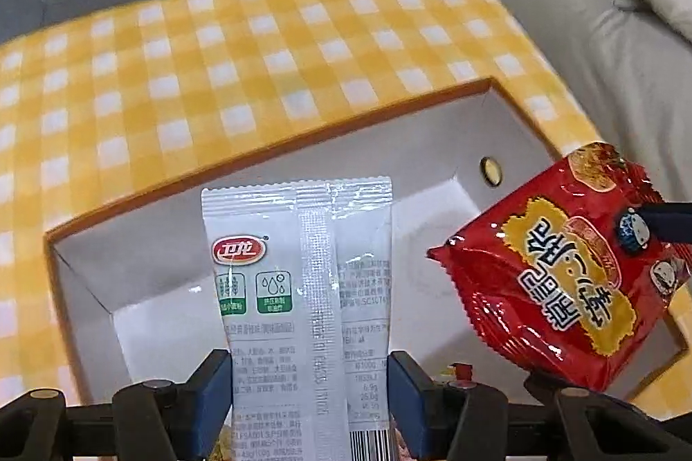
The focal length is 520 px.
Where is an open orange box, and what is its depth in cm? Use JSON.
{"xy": [163, 251], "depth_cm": 31.1}
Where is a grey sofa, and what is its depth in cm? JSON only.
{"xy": [623, 54], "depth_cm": 56.0}
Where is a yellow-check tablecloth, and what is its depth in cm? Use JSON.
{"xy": [210, 69], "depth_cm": 46.2}
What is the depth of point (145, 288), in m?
0.338
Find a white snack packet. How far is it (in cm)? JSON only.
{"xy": [305, 303], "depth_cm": 14.9}
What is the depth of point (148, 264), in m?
0.314
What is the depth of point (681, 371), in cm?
32.9
